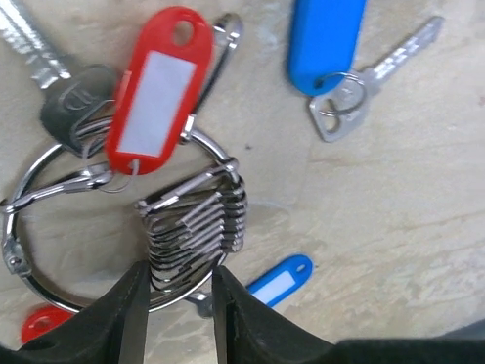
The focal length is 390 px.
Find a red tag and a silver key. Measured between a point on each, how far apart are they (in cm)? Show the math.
Red tag: pixel (164, 75), depth ≈ 10.2 cm
Silver key: pixel (347, 102), depth ≈ 13.7 cm
Gap in the image plane ≈ 6.4 cm
Depth gap = 13.7 − 10.2 = 3.5 cm
Distance = √(gap in the image plane² + depth gap²) = √(6.4² + 3.5²) = 7.3 cm
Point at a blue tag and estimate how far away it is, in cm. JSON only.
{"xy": [286, 278], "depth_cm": 18.1}
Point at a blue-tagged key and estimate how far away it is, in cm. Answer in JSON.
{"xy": [328, 20], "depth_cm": 11.3}
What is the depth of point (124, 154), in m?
0.113
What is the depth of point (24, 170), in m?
0.116
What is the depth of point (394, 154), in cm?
16.0
